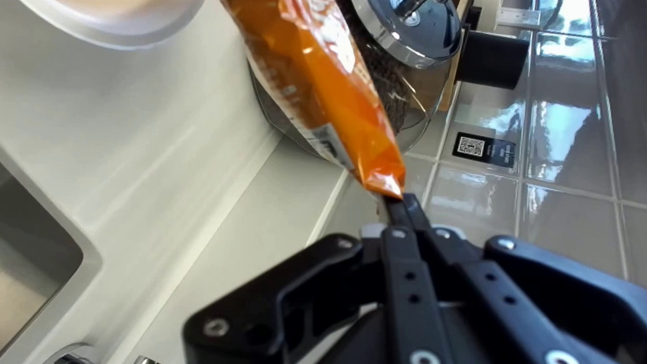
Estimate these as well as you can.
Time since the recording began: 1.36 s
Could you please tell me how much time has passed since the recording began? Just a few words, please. 1.36 s
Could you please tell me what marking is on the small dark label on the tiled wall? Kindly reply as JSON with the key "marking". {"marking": "QR code"}
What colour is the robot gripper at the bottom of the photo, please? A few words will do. Black
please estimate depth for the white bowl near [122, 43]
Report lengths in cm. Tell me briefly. 18.9 centimeters or so.
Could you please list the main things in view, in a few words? Shiny packet, gripper, glass jar, white round dish, tiled wall, counter, sticker
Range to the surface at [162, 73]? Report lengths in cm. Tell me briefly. 29.6 centimeters or so.
